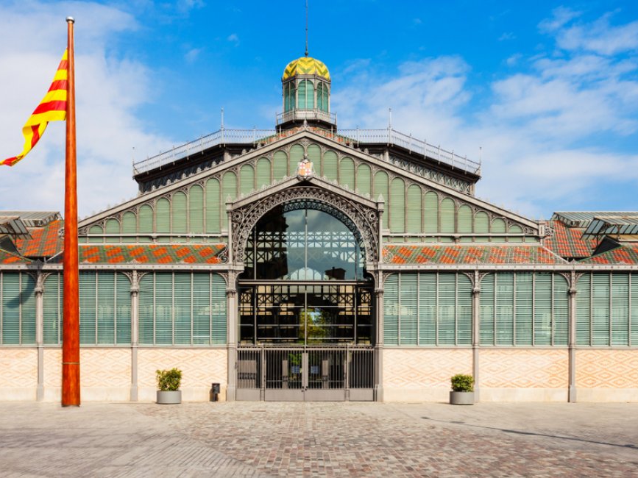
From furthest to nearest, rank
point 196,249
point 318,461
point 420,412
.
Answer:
point 196,249 > point 420,412 > point 318,461

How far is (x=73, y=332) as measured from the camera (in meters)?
34.1

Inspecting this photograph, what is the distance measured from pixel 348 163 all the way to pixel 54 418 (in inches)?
939

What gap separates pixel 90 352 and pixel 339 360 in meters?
15.1

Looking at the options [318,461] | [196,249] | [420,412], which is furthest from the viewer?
[196,249]

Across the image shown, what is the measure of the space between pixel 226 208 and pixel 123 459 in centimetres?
2052

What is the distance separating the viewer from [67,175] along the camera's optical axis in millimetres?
34295

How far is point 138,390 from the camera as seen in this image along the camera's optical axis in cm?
3795

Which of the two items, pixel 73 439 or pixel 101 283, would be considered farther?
pixel 101 283

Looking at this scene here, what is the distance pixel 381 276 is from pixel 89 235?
18994mm

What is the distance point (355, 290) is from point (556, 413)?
14.2m

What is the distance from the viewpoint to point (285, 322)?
140 ft

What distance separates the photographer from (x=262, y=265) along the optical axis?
1671 inches

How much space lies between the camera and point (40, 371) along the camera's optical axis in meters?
37.7

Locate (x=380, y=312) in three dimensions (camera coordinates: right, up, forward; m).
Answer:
(3.69, -4.47, 38.77)

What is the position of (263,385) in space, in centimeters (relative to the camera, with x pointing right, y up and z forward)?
(-335, -890, 3875)

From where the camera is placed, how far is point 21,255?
4236 cm

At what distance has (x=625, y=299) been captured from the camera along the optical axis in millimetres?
39007

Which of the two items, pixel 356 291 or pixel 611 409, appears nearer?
pixel 611 409

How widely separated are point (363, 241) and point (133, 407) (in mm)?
16593

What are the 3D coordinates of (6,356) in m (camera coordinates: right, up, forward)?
(-18.62, -7.00, 37.82)

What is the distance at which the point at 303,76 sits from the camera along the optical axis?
5495 cm

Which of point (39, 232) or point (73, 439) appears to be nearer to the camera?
point (73, 439)
